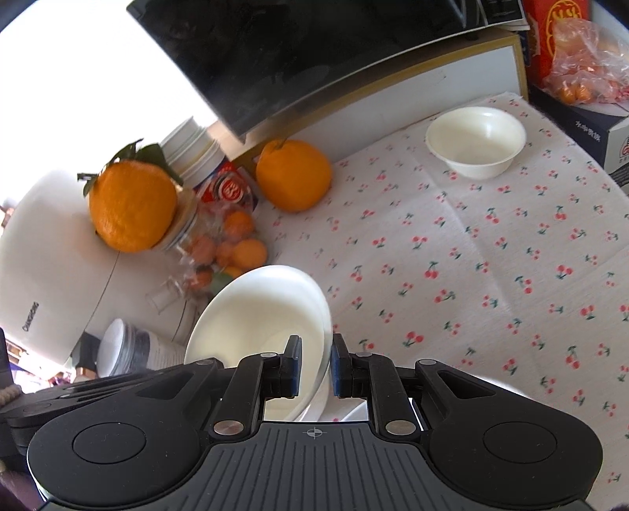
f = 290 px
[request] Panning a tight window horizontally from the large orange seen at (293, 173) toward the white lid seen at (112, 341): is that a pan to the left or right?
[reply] left
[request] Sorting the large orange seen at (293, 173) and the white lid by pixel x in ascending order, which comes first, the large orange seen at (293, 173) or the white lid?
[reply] the white lid
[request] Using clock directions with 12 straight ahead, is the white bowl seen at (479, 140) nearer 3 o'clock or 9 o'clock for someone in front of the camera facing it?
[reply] 9 o'clock
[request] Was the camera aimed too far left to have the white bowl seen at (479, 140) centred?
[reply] yes
